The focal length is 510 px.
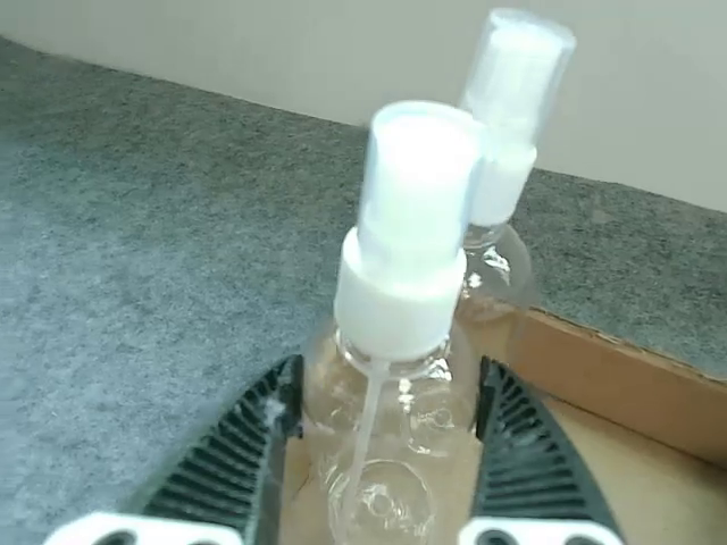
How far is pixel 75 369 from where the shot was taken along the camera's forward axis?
0.224 metres

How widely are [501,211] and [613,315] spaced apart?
148 mm

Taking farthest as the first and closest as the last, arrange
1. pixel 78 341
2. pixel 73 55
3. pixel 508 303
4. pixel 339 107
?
pixel 73 55 → pixel 339 107 → pixel 78 341 → pixel 508 303

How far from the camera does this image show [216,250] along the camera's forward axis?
27.5 cm

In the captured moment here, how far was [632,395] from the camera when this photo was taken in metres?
0.185

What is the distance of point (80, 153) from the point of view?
34.2 centimetres

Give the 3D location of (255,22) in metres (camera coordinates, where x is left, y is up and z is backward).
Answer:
(0.082, 0.170, -0.347)

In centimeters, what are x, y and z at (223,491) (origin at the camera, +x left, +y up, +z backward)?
(2.4, -3.5, -8.2)

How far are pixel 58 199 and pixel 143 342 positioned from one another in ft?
0.452

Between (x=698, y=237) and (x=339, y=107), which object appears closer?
(x=698, y=237)

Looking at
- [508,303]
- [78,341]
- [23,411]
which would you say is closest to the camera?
[508,303]

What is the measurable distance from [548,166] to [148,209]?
9.52 inches

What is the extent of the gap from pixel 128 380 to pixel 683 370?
213mm

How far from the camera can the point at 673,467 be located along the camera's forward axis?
0.186 metres

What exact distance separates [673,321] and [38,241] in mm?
328

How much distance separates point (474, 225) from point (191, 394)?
0.489 ft

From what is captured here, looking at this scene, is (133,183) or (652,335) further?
(133,183)

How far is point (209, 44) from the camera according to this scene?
0.378 meters

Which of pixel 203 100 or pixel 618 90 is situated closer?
pixel 618 90

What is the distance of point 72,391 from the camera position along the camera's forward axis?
0.216 m

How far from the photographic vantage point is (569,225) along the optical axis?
0.924 feet

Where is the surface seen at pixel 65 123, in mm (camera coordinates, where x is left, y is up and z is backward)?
(225, 108, -371)

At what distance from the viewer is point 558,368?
0.196 metres
